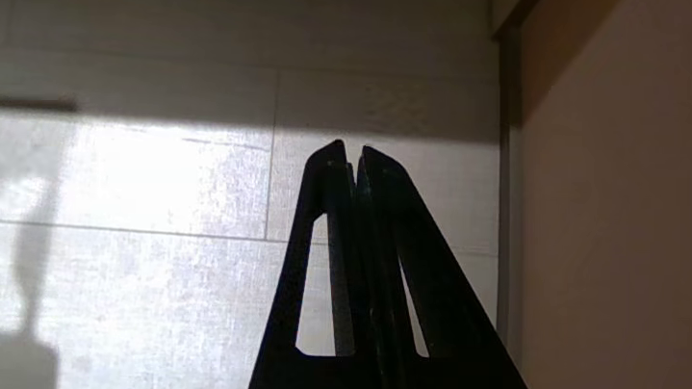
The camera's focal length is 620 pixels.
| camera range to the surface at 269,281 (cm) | 64.6 |
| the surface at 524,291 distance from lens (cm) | 61.8 |
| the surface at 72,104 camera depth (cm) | 65.6 |
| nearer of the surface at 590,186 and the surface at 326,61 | surface at 590,186 |
